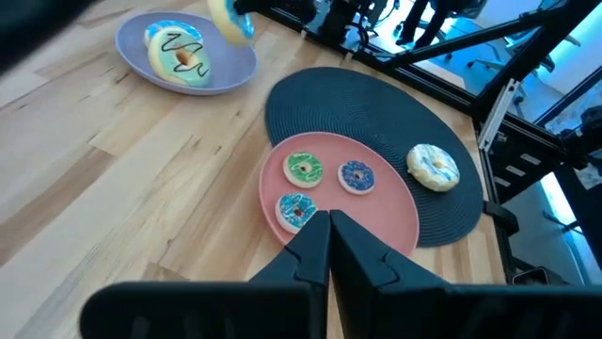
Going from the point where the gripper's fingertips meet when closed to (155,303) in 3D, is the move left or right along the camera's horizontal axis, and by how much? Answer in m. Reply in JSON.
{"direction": "left", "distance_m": 0.027}

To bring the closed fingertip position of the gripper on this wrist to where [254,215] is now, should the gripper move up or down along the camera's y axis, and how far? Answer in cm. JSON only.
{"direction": "down", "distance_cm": 2.8}

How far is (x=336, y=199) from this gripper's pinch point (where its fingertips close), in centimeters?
27.1

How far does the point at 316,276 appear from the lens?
61 mm

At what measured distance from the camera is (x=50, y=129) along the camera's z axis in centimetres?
31.7

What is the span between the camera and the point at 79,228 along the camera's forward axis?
0.878 feet

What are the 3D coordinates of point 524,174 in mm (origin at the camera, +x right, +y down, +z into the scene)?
(540, 6, 737)

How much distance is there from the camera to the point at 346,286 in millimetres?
80

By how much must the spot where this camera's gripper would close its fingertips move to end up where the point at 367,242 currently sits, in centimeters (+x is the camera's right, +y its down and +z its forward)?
(0.6, -0.1, -3.1)

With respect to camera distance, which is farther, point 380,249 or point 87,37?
point 87,37

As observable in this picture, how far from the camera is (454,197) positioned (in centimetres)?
47.5

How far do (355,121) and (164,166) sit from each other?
0.31 m

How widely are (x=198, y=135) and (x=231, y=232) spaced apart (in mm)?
140

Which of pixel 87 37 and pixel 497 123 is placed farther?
pixel 497 123

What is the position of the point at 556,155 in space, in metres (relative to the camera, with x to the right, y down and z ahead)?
(0.580, -0.038, 0.691)

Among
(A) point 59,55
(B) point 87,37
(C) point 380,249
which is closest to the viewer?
(C) point 380,249

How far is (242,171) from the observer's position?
36.9 centimetres

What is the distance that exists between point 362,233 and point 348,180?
0.31 metres

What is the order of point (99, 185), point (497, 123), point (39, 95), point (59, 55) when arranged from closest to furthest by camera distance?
point (99, 185)
point (39, 95)
point (59, 55)
point (497, 123)

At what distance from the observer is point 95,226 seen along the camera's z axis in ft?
0.90

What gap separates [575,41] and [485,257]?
3994 mm

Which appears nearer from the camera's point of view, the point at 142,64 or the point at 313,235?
the point at 313,235

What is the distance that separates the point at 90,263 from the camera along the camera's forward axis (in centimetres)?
25.4

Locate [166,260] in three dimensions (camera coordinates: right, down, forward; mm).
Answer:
(-125, 80, 276)

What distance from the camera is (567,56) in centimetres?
311.4

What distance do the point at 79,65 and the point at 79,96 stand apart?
60 millimetres

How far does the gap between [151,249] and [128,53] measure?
287 millimetres
